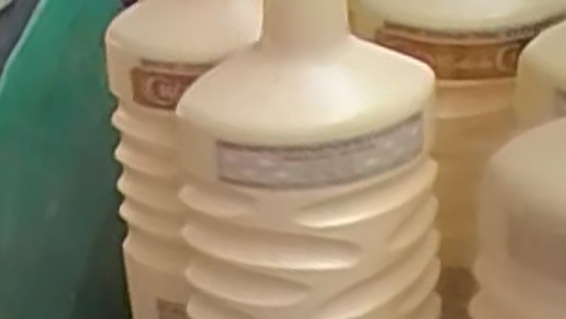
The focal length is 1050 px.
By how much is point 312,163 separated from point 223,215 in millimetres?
44

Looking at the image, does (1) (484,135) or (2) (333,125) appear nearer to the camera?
(2) (333,125)

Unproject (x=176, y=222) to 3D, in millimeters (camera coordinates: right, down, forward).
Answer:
(-48, 29, 472)

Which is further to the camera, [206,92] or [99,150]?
[99,150]

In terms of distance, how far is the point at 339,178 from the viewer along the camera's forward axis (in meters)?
0.380

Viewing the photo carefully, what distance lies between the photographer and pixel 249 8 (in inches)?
16.54

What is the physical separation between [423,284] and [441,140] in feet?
0.238

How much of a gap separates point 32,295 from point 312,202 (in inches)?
15.39

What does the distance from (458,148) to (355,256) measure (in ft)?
0.321

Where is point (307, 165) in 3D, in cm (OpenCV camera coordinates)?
(0.9, 0.2, 37.5)

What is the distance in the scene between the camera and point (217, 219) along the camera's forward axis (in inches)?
15.66

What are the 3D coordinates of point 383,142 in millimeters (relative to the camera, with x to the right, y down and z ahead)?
(36, -6, 377)

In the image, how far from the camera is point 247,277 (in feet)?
1.332

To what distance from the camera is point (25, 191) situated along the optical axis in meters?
0.781

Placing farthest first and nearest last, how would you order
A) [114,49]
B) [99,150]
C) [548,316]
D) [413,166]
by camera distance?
[99,150]
[114,49]
[413,166]
[548,316]

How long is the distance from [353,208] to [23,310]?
374mm

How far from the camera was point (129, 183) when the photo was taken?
0.477 metres

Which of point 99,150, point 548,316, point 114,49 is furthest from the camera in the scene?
point 99,150

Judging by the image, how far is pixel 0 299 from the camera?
2.211 feet

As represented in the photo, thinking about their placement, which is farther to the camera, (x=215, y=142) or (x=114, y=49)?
(x=114, y=49)

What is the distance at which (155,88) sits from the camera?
0.436 meters

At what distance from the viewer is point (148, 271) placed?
49.8cm
